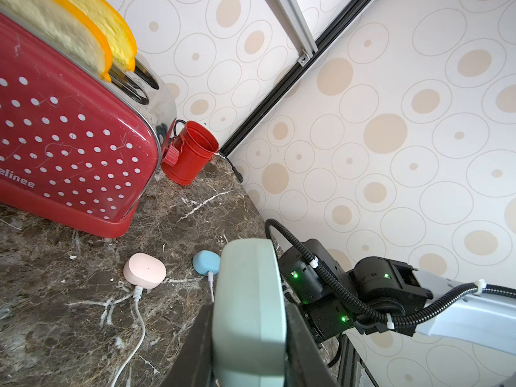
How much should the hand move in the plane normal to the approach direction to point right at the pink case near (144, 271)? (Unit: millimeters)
To line the gripper up with the pink case near (144, 271) in its own frame, it should move 150 millimeters left and 153 millimeters down.
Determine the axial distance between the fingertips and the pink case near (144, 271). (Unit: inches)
The pink case near (144, 271): 6.9 inches.
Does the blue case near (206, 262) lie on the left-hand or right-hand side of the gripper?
For the blue case near (206, 262), it's left.
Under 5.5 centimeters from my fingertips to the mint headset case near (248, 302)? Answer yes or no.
yes
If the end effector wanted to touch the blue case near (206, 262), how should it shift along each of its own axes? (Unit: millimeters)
Go 76 millimeters left, 210 millimeters down and 253 millimeters forward.
